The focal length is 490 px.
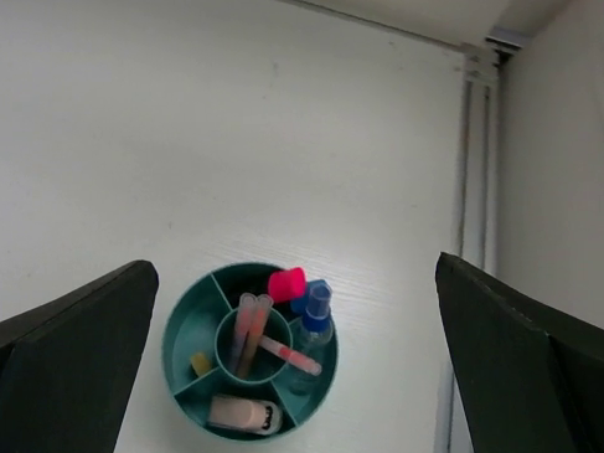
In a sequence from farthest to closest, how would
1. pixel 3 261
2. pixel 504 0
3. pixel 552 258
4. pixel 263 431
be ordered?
1. pixel 504 0
2. pixel 552 258
3. pixel 3 261
4. pixel 263 431

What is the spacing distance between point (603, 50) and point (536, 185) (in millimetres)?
171

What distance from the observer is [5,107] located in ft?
1.853

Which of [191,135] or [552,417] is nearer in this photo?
[552,417]

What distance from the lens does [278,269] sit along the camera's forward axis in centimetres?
44.3

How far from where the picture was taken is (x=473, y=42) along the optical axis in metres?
0.714

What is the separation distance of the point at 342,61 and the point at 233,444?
0.492 meters

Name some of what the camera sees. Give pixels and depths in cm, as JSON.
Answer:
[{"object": "teal organiser cup", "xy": [176, 319], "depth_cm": 44.1}]

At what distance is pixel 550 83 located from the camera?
628mm

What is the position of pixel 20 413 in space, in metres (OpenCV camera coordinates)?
(-0.047, 0.031, 0.083)

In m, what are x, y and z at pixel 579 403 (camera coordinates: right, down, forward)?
(0.040, 0.026, 0.070)

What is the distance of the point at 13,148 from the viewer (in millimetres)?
548

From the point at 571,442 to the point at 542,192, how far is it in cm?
57.6

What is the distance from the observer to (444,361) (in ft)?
1.765

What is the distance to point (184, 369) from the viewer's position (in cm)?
46.7

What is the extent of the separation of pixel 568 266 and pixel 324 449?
0.316 meters

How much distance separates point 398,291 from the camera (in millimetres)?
558

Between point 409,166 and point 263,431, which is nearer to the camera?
point 263,431
